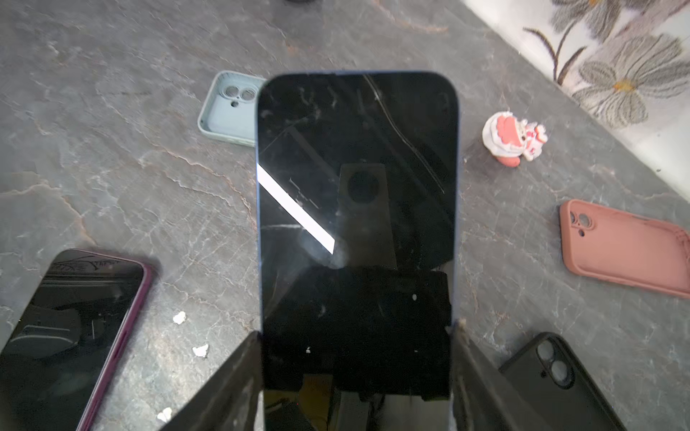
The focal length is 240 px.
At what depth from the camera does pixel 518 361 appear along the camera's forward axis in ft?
0.68

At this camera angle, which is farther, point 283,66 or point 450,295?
point 283,66

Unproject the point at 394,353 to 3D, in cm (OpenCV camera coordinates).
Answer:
(1.5, 5.2, 9.2)

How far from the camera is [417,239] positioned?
9.1 centimetres

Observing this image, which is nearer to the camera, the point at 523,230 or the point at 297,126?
the point at 297,126

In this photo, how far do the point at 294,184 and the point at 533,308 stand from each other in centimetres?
25.6

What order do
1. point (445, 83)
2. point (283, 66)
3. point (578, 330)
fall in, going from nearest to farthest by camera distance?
point (445, 83), point (578, 330), point (283, 66)

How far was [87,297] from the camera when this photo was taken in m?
0.18

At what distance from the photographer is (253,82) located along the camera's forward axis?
0.28 meters

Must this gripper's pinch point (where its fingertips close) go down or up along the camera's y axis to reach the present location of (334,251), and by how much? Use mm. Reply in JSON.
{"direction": "up", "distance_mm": 35}

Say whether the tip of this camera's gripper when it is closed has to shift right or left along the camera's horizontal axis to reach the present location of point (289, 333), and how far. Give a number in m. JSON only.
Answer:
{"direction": "left", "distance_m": 0.023}

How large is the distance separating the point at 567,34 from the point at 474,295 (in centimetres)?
36.6

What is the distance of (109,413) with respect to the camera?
0.556ft

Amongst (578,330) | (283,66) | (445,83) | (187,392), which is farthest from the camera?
(283,66)

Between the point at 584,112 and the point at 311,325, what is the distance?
1.419 ft

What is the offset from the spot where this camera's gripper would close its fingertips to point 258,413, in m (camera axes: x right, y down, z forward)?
(-0.062, 0.078, 0.067)

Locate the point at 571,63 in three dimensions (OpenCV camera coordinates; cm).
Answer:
(31.0, -19.1, 34.7)

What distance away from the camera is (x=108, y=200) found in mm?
216

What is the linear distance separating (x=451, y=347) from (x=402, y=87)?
9.3 cm

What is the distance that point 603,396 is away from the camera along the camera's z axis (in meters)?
0.20

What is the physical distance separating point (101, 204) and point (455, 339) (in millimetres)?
292

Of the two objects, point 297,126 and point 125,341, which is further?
point 125,341

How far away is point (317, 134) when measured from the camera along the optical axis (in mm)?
89

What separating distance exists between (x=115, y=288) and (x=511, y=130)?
0.37 meters

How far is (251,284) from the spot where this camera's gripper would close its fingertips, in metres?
0.14

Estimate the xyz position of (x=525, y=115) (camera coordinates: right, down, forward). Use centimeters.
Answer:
(21.8, -10.9, 31.1)

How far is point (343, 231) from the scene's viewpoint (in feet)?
0.30
